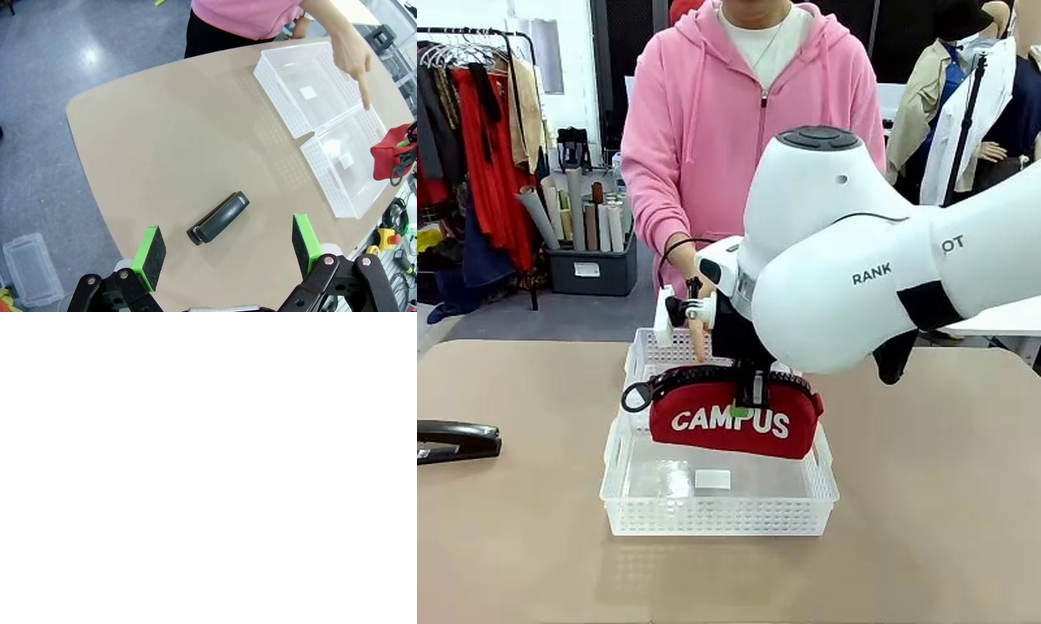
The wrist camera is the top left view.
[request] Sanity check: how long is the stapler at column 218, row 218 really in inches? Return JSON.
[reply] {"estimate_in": 4.8}
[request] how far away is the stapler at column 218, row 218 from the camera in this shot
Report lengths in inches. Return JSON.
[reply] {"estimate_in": 14.9}
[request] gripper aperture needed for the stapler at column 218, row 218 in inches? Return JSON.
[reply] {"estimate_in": 1.4}
